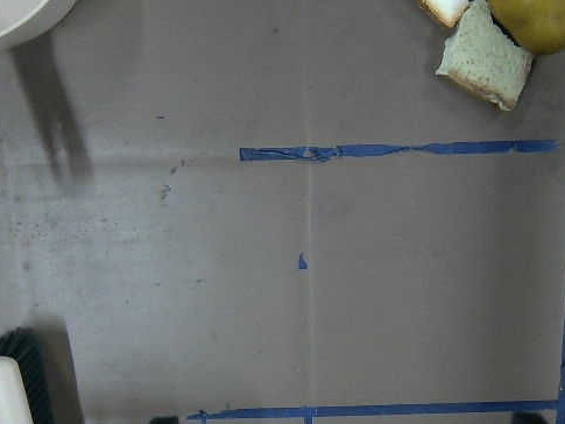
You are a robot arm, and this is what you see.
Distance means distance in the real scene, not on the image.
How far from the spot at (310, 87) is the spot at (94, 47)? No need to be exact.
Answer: 18 cm
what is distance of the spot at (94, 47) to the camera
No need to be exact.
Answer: 45 cm
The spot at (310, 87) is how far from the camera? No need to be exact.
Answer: 45 cm
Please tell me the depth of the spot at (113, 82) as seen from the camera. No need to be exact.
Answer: 45 cm
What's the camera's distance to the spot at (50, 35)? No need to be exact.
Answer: 45 cm
